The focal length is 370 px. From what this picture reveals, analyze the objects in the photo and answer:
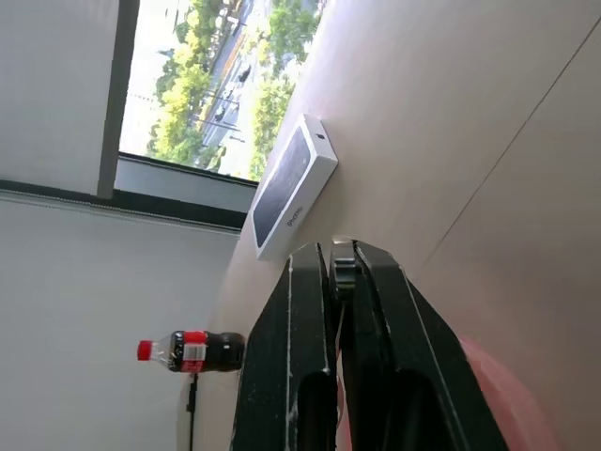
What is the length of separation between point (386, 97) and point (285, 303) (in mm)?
308

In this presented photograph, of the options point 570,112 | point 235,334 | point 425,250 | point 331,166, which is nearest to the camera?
point 570,112

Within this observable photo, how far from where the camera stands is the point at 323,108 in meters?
0.458

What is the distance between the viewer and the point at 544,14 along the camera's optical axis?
0.206 metres

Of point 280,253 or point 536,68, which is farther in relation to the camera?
point 280,253

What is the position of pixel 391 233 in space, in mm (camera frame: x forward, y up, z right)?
(300, -6, 76)

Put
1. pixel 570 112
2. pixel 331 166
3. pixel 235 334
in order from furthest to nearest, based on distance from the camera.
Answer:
pixel 235 334
pixel 331 166
pixel 570 112

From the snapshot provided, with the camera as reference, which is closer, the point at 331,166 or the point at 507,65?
the point at 507,65

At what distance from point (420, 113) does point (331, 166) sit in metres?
0.128

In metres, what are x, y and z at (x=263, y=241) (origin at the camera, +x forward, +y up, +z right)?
(0.483, -0.020, -0.043)

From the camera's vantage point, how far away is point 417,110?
0.962 feet

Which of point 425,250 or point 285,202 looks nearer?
point 425,250

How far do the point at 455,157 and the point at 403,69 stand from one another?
11.4 cm

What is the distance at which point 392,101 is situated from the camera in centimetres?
32.6

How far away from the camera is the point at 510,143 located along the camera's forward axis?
21.4 cm

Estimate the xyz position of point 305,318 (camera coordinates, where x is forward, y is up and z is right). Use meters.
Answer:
(0.065, -0.016, 0.002)

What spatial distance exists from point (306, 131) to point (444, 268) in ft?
0.823

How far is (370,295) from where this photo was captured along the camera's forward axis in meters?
0.071

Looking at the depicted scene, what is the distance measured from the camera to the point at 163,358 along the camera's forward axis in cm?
52.2

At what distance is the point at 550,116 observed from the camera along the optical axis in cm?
19.5

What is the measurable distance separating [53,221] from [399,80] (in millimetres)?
840

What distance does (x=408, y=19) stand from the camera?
32.3 cm

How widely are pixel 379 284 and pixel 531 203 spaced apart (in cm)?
17.0
